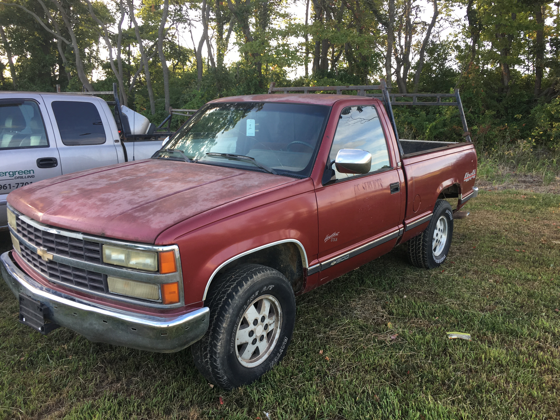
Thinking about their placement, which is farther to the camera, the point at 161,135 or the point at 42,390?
the point at 161,135

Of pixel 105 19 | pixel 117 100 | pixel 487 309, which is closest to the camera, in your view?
pixel 487 309

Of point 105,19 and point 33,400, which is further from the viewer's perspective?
point 105,19

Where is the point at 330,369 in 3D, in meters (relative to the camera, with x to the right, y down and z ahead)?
(0.37, 1.17, 3.02)

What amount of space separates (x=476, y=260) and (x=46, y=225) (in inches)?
189

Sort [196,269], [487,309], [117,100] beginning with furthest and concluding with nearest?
[117,100] > [487,309] > [196,269]

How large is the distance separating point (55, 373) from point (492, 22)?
1859cm

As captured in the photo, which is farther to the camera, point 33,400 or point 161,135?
point 161,135

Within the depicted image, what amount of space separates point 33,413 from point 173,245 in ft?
4.79

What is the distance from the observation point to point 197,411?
257cm

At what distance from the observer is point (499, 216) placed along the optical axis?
7359 millimetres

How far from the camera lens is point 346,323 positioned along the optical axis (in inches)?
144

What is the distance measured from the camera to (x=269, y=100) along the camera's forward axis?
3.79 m

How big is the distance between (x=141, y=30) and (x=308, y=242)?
29455mm

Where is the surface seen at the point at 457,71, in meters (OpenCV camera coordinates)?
(8.60, -6.72, 20.11)

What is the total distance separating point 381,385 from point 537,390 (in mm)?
1040

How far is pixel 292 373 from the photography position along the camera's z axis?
296 centimetres

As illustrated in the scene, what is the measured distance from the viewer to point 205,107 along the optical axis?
427 centimetres

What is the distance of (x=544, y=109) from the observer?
47.7 ft

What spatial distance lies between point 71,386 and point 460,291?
3.66 metres

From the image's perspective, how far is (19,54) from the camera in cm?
2756

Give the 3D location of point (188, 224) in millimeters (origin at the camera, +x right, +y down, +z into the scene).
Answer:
(-504, 82, 2295)

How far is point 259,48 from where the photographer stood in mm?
17703
